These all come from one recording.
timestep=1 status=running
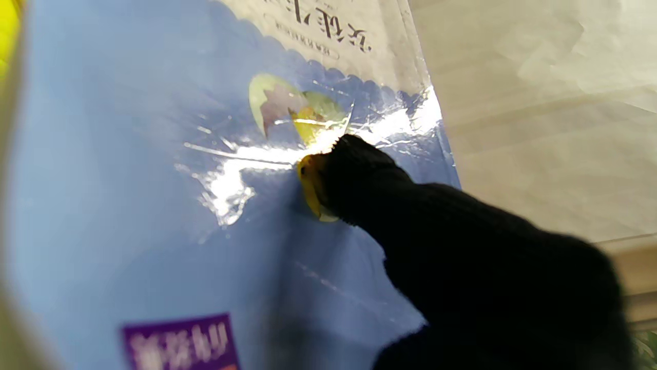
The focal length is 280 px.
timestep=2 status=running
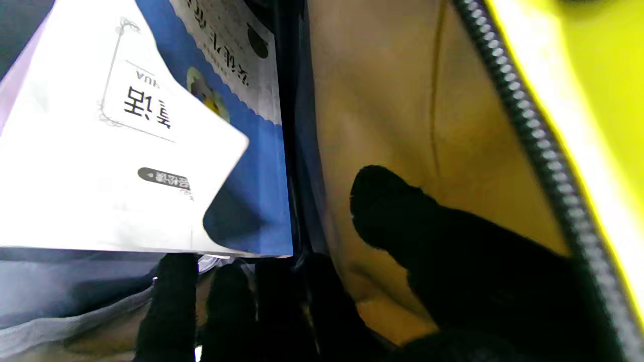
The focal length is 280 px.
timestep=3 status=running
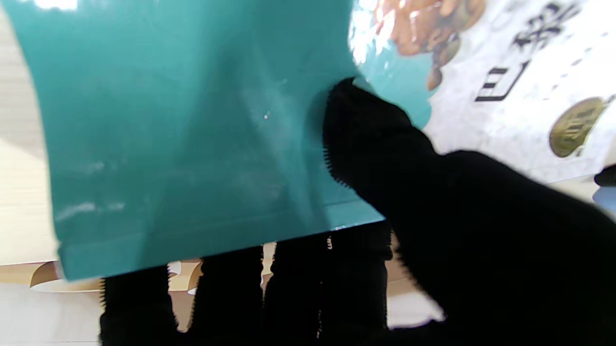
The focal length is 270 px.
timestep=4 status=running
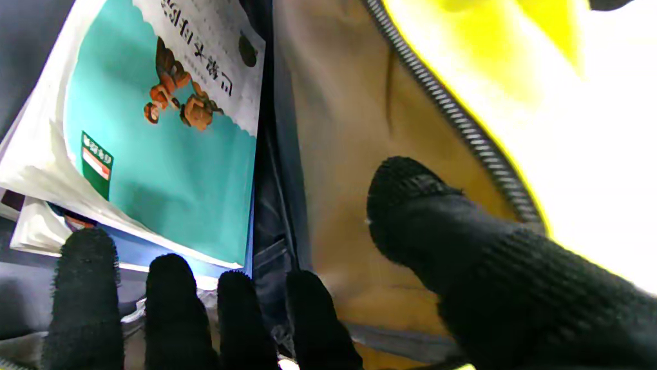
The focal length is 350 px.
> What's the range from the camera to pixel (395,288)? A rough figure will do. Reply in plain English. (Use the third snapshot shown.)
Pixel (395,288) is at a depth of 0.47 m.
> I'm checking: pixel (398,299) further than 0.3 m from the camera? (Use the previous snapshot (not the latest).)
yes
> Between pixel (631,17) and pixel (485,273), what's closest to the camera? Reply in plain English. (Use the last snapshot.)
Comparing pixel (631,17) with pixel (485,273), the nearer to the camera is pixel (485,273).
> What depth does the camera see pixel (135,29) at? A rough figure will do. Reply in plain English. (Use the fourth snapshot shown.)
From where the picture was taken, pixel (135,29) is about 0.16 m away.
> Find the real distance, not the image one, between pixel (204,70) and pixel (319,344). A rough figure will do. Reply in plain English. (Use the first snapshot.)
A straight line from pixel (204,70) to pixel (319,344) would be 0.11 m long.
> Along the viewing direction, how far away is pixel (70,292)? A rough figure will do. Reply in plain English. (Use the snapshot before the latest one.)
The camera sees pixel (70,292) at a depth of 0.40 m.
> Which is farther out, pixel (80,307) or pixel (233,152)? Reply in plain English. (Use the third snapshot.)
Of pixel (80,307) and pixel (233,152), the camera is farther from pixel (80,307).
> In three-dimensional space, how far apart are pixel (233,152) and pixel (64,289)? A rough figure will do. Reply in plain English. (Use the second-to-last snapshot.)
The distance from pixel (233,152) to pixel (64,289) is 0.51 m.
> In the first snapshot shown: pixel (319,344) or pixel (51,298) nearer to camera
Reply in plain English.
The nearer to the camera, of pixel (319,344) and pixel (51,298), is pixel (51,298).
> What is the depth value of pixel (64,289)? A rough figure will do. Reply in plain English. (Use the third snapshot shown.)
The camera sees pixel (64,289) at a depth of 0.40 m.
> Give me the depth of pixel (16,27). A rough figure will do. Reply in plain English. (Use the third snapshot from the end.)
Pixel (16,27) has a depth from the camera of 0.13 m.
